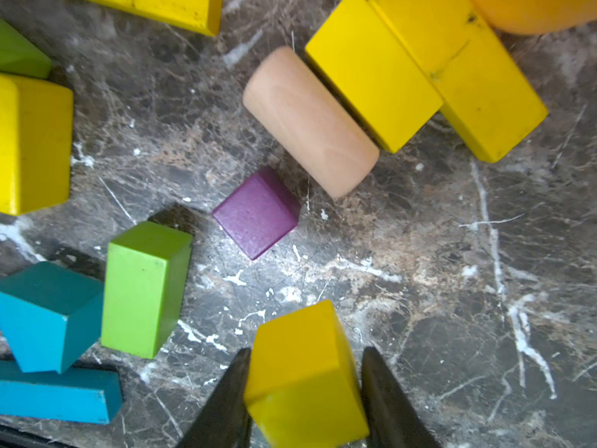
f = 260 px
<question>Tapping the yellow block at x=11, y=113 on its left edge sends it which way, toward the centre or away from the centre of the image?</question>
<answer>toward the centre</answer>
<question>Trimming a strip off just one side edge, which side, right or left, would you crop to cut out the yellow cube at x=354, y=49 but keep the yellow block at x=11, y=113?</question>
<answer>right</answer>
